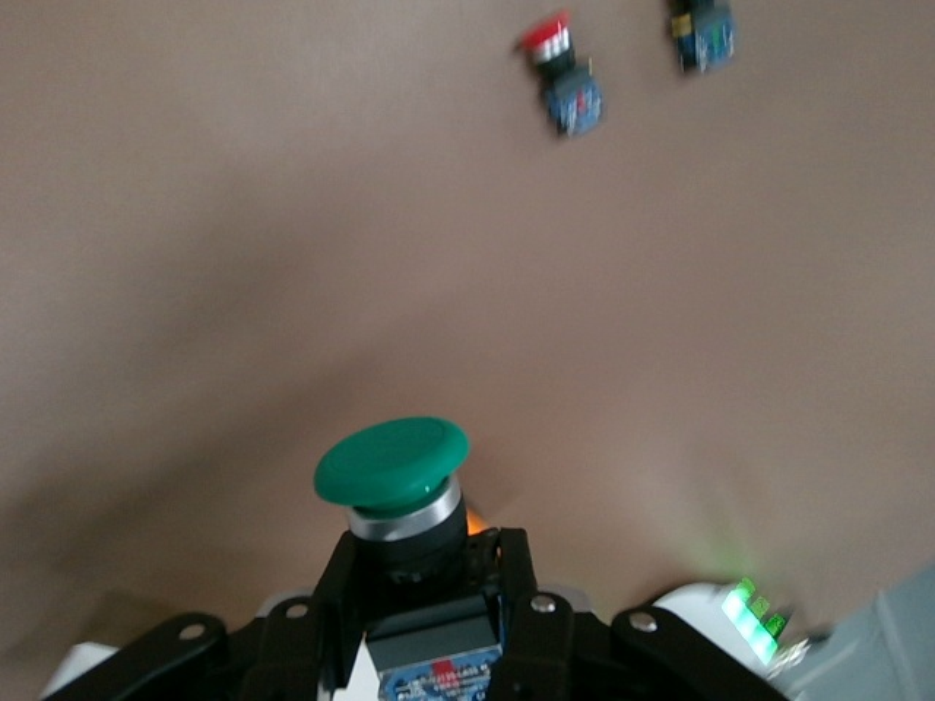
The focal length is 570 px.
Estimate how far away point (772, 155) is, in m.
0.495
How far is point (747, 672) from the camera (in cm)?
9.4
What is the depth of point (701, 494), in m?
0.631
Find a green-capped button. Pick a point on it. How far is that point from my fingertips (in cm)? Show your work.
Where the fingertips would meet: at (433, 558), depth ≈ 16.4 cm
Green-capped button: at (384, 468), depth ≈ 13.3 cm
Ahead = object depth - fingertip depth = 13.3 - 16.4 = -3.1 cm
Right of the fingertips ≈ -0.9 cm
Down from the fingertips ≈ -3.3 cm
Distance = √(ahead² + right² + down²) = √((-3.1)² + (-0.9)² + (-3.3)²) = 4.6 cm
